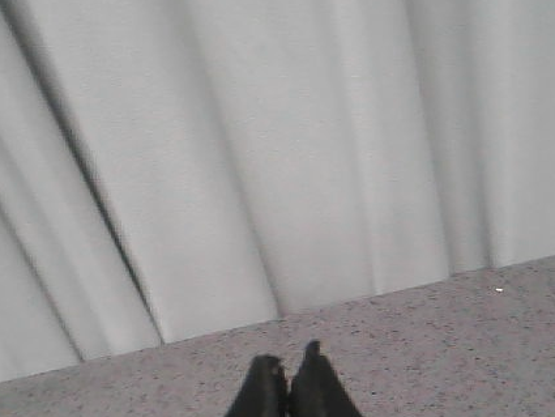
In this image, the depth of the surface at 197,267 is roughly 52 cm.
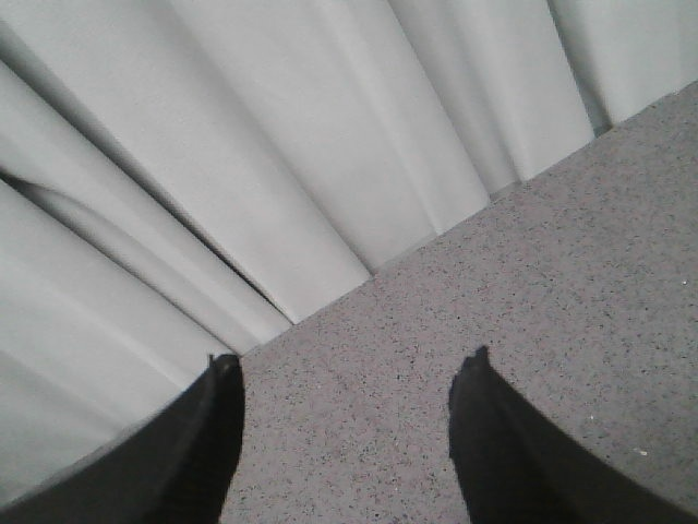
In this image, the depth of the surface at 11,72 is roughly 38 cm.
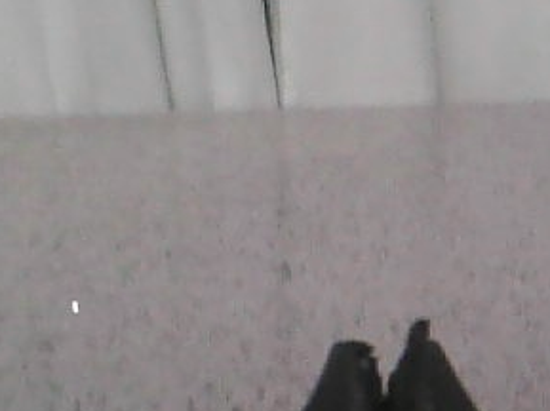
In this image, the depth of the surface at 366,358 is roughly 11 cm.
